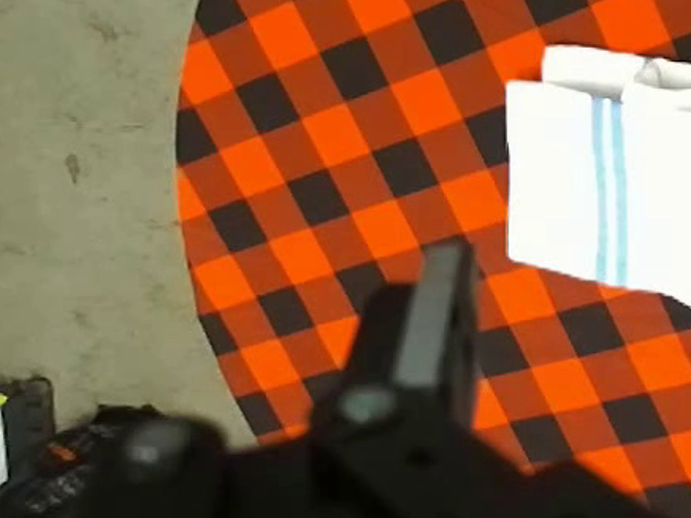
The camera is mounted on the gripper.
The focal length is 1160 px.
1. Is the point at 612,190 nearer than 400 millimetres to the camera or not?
No.
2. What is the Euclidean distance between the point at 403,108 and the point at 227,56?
141 millimetres.
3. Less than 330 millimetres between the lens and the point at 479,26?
No.
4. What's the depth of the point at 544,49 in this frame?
752 millimetres.
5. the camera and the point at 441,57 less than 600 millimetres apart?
No.
